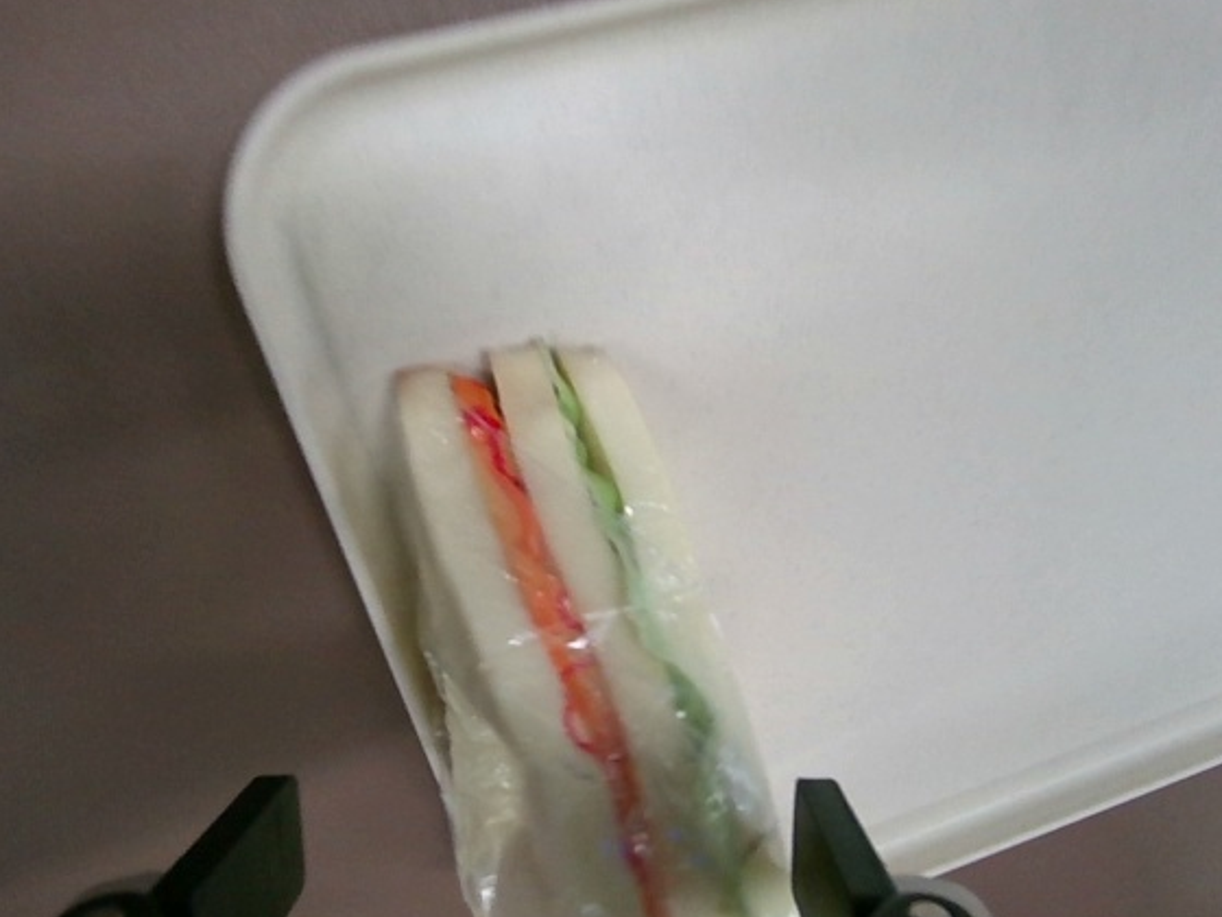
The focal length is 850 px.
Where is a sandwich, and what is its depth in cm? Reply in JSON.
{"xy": [607, 798], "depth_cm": 15.1}
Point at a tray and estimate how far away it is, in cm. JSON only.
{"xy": [939, 267], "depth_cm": 20.8}
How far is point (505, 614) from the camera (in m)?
0.155
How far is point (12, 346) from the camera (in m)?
0.166
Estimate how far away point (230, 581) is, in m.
0.196
